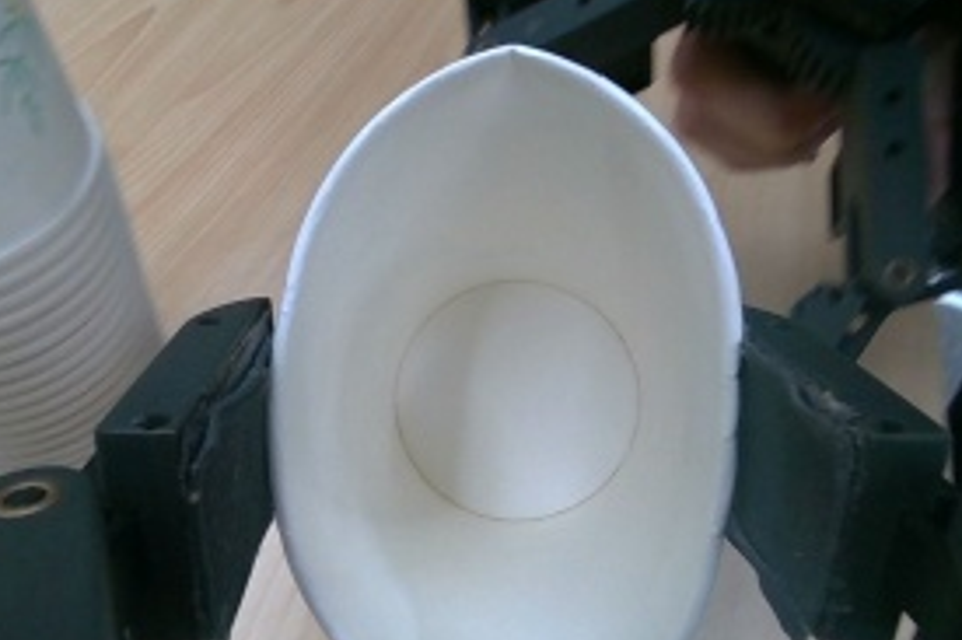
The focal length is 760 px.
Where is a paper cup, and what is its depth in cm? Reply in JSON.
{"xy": [505, 456], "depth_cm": 13.9}
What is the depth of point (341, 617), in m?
0.097
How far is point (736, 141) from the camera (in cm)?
19.1
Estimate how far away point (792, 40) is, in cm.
15.7
